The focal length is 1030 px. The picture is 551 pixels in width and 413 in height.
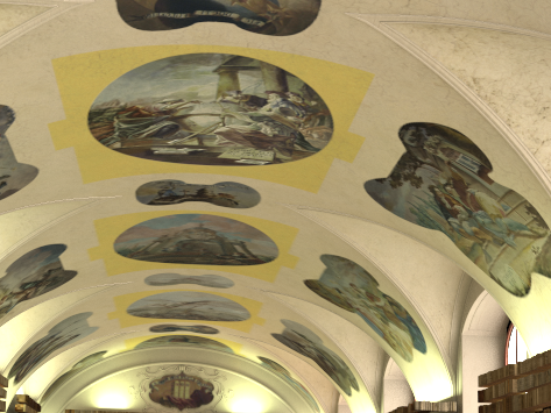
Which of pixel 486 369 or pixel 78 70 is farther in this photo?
pixel 486 369

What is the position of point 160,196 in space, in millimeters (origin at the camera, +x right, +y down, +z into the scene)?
(-2247, -203, 20124)

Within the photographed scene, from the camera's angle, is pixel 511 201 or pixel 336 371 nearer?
pixel 511 201

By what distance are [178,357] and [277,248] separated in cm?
1666

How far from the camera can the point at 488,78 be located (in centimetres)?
1317

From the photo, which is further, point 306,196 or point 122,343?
point 122,343

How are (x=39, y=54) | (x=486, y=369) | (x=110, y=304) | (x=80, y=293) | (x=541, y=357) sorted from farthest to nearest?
1. (x=110, y=304)
2. (x=80, y=293)
3. (x=486, y=369)
4. (x=541, y=357)
5. (x=39, y=54)

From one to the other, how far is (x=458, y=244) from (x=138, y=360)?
23051mm

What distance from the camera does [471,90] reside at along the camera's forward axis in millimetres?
13329

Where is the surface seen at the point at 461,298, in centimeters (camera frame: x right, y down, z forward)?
(384, 191, 2158)

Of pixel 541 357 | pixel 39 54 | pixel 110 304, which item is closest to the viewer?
pixel 39 54

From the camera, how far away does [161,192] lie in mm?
19908

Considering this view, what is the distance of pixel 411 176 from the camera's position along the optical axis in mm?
16483

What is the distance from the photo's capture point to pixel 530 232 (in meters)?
15.3

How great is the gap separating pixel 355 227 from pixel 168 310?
12.7 m

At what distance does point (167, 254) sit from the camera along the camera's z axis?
24759 mm

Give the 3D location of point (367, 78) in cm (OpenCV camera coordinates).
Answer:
(121, -168, 1405)

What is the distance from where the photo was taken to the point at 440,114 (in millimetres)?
14209

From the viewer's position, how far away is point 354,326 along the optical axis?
28.5 m

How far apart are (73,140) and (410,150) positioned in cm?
525

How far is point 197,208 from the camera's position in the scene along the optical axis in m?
21.1

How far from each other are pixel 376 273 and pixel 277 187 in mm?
3661

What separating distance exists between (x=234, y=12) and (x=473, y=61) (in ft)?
9.70
